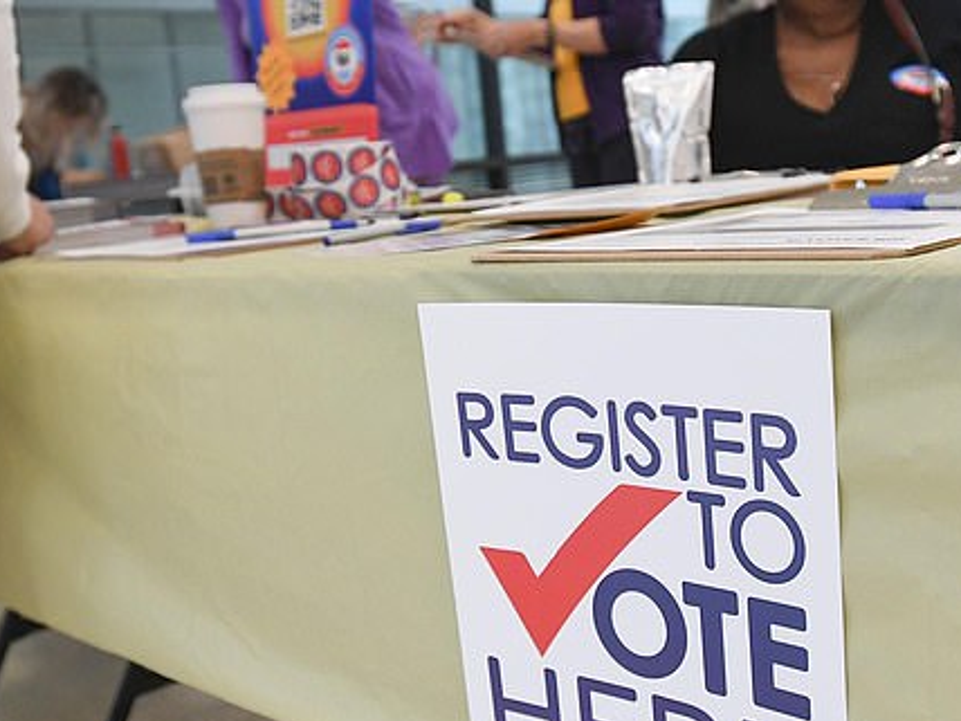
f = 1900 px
the foil snack bag near [670, 120] tip-to-tip length: 0.09 metres
the foil snack bag near [670, 120] depth from viewpoint: 1.46 metres
depth of the cardboard box near [340, 180]: 1.44 metres
Euclidean the foil snack bag near [670, 120]–the cardboard box near [340, 180]: 0.26 metres
